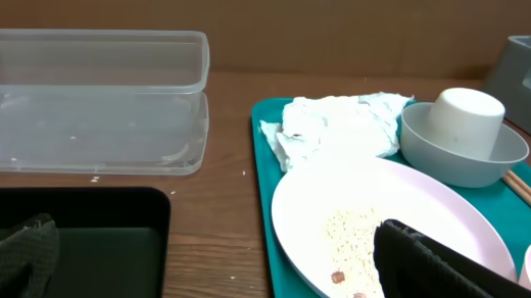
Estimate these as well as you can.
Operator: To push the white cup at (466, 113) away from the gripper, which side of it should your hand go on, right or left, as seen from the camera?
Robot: left
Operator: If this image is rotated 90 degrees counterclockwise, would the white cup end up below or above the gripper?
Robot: above
